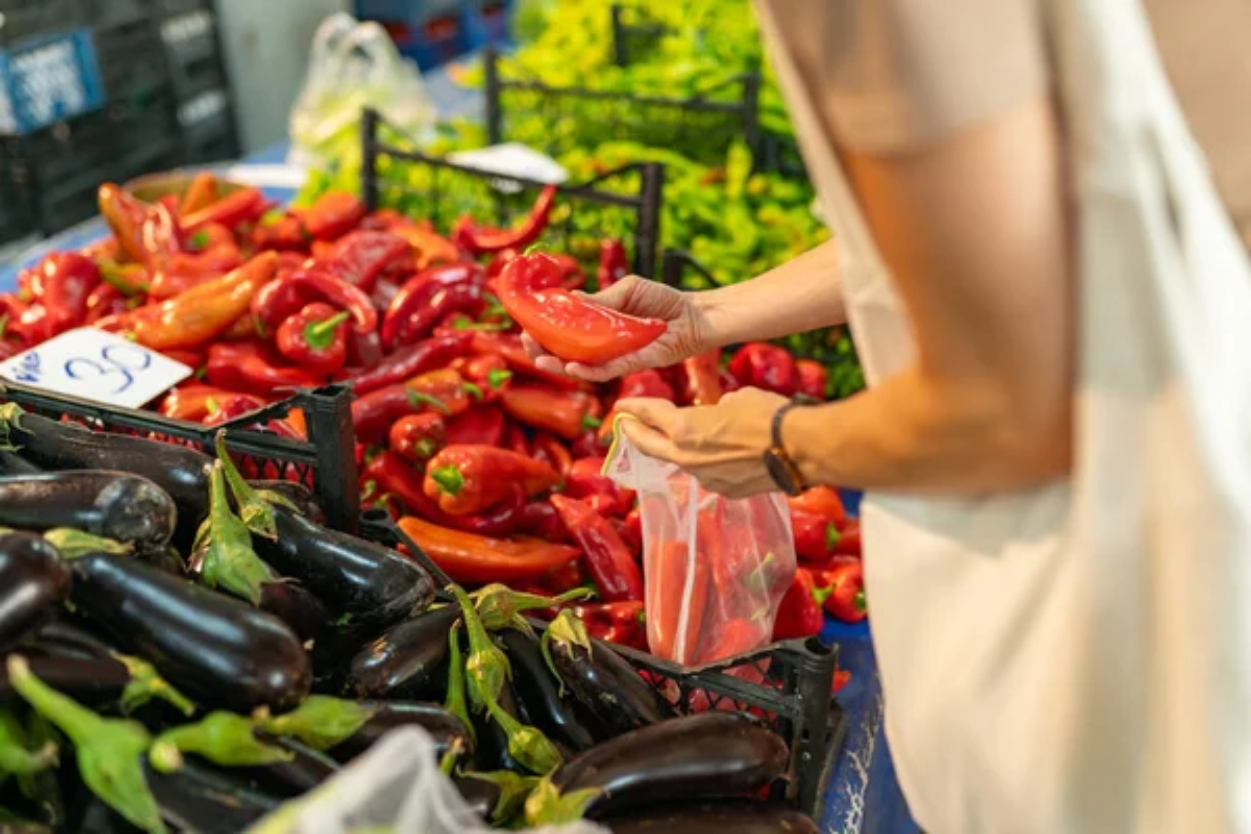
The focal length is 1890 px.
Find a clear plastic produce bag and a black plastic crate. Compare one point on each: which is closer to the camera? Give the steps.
Clear plastic produce bag: pixel (705, 559), depth ≈ 153.7 cm
Black plastic crate: pixel (732, 689), depth ≈ 138.7 cm
Compare the depths: 138.7 < 153.7
Closer to the camera: black plastic crate
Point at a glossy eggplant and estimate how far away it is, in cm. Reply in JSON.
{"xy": [194, 634], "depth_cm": 124.8}
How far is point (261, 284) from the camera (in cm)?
205.7
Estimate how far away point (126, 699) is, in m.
1.226
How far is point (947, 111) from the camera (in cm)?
96.9
